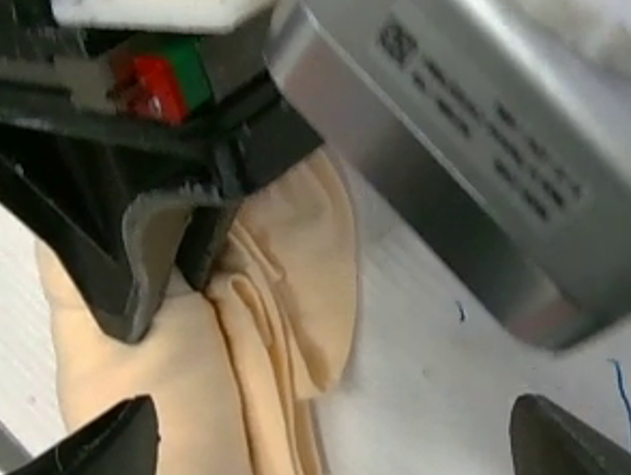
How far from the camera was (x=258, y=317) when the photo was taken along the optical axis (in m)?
0.207

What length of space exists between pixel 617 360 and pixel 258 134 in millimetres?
123

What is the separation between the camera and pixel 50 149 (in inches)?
6.59

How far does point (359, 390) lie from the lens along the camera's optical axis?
218mm

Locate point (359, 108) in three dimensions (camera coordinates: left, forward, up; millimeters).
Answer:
(-3, 64, 10)

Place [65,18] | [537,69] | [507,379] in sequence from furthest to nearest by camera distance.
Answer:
[507,379] → [65,18] → [537,69]

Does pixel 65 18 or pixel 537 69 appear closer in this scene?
pixel 537 69

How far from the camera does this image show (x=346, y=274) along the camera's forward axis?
0.696 feet

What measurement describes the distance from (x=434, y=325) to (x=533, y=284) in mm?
148

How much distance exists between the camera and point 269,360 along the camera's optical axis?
207 millimetres

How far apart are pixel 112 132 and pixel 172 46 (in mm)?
22

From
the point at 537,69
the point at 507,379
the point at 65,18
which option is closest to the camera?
the point at 537,69

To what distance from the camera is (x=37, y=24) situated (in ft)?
0.336

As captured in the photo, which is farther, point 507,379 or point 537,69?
point 507,379

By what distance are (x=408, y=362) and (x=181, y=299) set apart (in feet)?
0.192

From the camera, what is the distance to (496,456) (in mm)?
205

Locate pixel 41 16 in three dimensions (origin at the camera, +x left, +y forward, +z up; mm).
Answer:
(32, 100, 26)

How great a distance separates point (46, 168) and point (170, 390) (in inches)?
2.42

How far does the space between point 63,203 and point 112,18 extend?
3.63 inches

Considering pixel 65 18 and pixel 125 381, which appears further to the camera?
pixel 125 381

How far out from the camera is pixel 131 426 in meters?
0.135

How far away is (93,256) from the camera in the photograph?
0.186m

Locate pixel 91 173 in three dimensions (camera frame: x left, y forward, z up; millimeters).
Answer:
(42, 161, 12)
